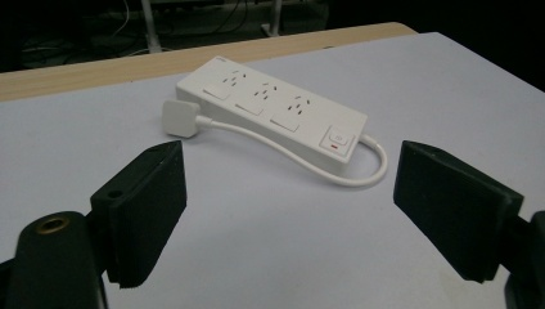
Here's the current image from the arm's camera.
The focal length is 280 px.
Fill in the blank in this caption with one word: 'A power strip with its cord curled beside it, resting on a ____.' table
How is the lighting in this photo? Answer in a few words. Rather dim, with a dark background
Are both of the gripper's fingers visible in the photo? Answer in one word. Yes
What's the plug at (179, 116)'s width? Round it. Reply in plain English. About 0.05 m, judging by the image.
